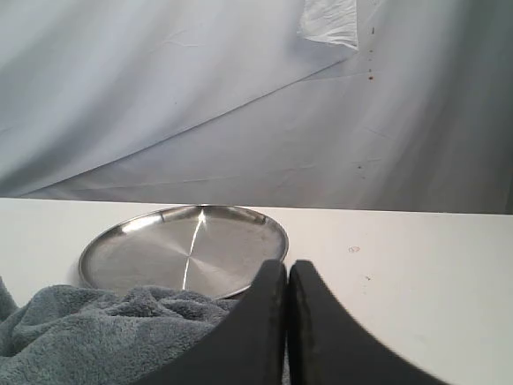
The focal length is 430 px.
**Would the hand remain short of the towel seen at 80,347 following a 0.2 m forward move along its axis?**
No

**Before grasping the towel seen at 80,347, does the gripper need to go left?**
Yes

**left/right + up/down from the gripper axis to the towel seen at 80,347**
Left: 0.134 m and down: 0.126 m

